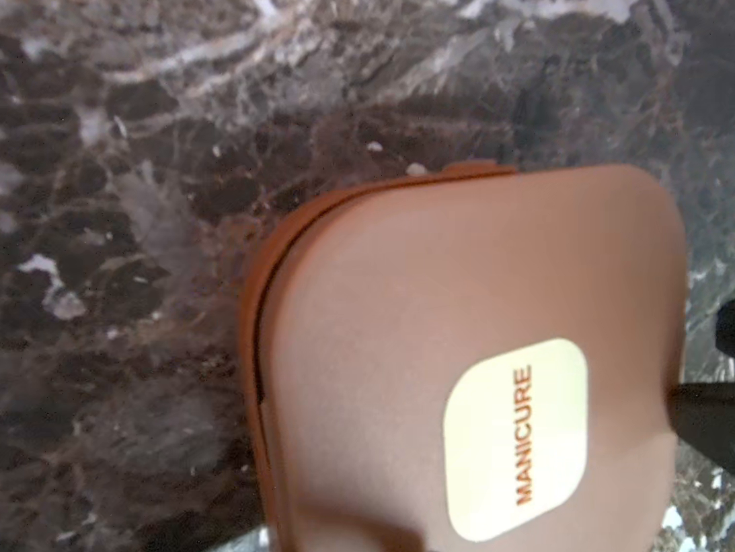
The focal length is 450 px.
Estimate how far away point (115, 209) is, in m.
0.086
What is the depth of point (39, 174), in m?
0.081
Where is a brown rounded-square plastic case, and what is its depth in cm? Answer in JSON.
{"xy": [410, 277], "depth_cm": 8.2}
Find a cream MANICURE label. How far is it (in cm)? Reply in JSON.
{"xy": [518, 400], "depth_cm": 9.7}
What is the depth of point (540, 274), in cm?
9.3
